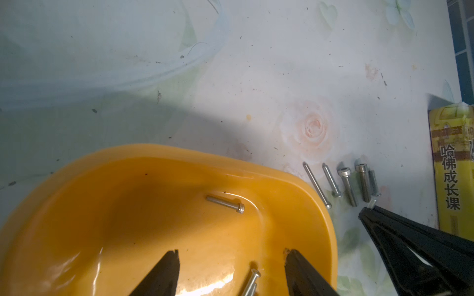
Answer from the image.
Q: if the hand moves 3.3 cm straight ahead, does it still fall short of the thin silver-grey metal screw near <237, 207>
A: Yes
